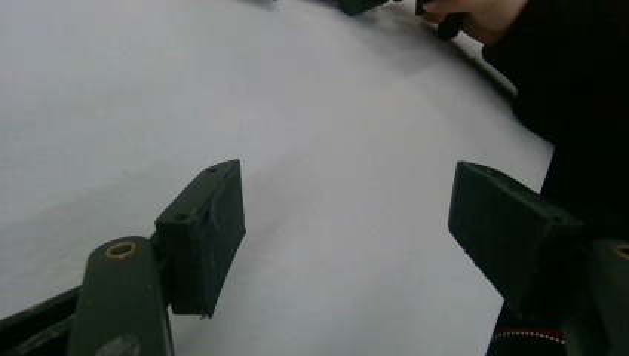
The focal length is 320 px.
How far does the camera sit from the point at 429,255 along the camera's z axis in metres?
0.192

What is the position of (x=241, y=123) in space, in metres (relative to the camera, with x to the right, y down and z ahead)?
(-0.039, -0.029, 0.177)

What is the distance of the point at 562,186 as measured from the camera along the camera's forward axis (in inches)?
13.67

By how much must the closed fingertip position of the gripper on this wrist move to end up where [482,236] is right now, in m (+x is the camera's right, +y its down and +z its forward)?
(0.037, 0.010, -0.023)

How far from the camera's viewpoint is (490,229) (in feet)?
0.283

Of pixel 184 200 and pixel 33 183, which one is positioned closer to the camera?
pixel 184 200

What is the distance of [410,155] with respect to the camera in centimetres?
23.1

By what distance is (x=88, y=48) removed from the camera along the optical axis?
6.17 inches

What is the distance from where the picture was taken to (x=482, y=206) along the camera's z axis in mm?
90

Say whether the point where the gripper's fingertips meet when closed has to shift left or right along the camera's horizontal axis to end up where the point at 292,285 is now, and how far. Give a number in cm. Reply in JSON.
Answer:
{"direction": "left", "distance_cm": 2.0}

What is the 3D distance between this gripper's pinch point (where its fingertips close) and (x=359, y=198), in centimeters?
7.9

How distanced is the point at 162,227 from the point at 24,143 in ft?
0.341

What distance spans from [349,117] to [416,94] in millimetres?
90

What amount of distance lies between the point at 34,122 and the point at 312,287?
136 millimetres

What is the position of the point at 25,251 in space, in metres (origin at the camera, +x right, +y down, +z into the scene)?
(-0.098, 0.025, 0.108)

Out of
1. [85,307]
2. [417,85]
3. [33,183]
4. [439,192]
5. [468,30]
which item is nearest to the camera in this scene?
[85,307]

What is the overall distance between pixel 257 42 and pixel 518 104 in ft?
0.958

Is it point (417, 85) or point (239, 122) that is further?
point (417, 85)

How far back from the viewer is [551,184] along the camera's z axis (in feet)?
1.153

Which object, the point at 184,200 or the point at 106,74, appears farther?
the point at 106,74

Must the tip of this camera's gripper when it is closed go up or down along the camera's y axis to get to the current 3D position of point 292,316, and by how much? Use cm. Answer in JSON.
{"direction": "down", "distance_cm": 5.3}

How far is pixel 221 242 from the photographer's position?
81 millimetres

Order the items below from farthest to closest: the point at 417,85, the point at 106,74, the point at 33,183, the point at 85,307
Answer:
the point at 417,85 > the point at 106,74 > the point at 33,183 > the point at 85,307

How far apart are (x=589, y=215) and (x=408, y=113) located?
238 mm

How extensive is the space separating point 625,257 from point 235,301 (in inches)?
4.74

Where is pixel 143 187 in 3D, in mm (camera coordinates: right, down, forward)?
(-72, 4, 136)

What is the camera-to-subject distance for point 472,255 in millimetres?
94
